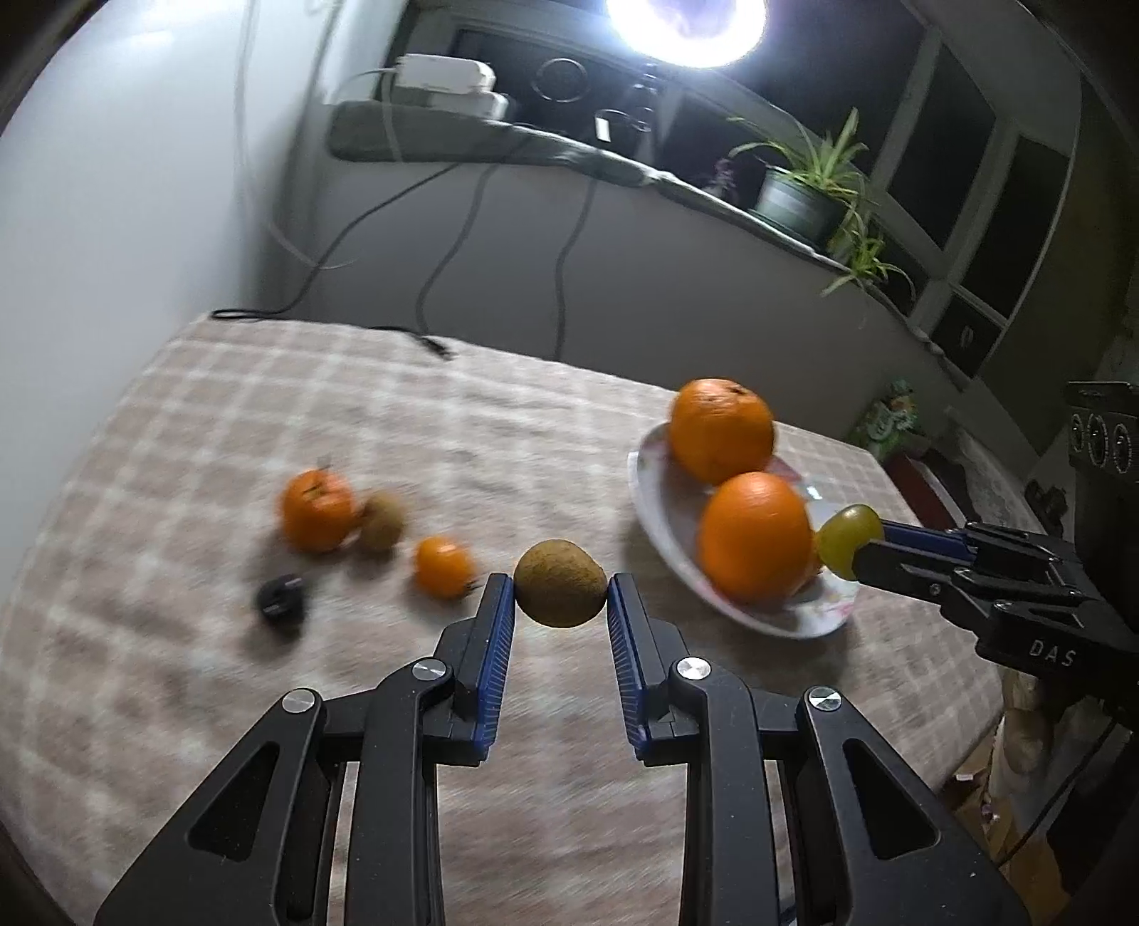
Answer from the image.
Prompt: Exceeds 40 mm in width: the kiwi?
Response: No.

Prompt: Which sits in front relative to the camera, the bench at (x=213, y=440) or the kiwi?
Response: The kiwi.

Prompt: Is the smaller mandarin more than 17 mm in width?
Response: Yes.

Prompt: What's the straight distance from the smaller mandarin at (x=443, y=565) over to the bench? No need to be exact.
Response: ~165 mm.

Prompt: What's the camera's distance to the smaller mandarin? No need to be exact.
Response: ~183 mm.

